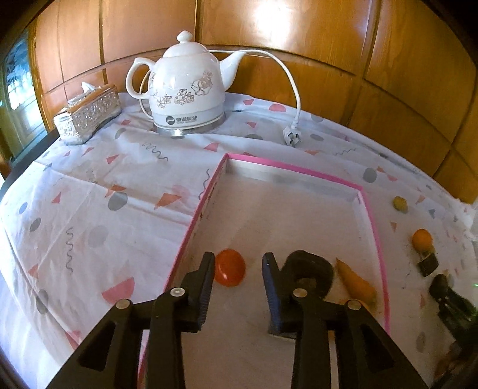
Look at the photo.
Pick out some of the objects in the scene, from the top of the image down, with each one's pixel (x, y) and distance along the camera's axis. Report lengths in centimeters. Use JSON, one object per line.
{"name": "white electric kettle", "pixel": [187, 86], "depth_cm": 23.5}
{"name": "white power plug", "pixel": [292, 137], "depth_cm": 29.8}
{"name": "orange fruit", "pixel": [230, 267], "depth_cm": 13.1}
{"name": "orange carrot", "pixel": [358, 288], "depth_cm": 13.0}

